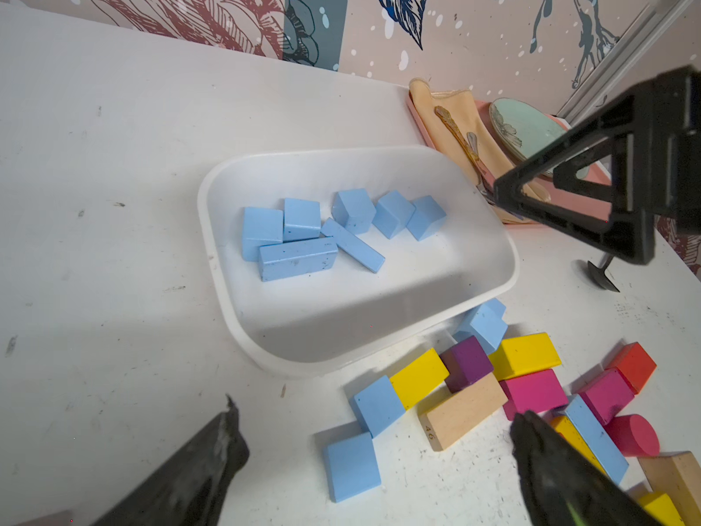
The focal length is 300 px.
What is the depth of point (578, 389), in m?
0.291
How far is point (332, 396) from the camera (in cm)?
21.5
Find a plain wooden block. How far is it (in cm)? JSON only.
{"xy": [462, 411], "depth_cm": 22.5}
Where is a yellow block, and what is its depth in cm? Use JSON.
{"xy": [424, 375], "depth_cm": 23.3}
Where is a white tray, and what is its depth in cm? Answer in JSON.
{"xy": [310, 322], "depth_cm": 23.7}
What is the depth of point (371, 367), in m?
0.236
